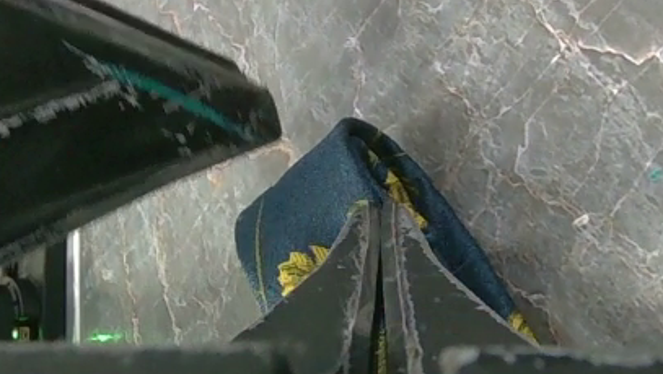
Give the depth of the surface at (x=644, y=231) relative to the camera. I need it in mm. Approximately 140 millimeters.
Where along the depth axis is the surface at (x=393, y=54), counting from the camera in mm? Approximately 206 millimeters.
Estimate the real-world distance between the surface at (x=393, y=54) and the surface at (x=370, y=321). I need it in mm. Approximately 131 millimeters.
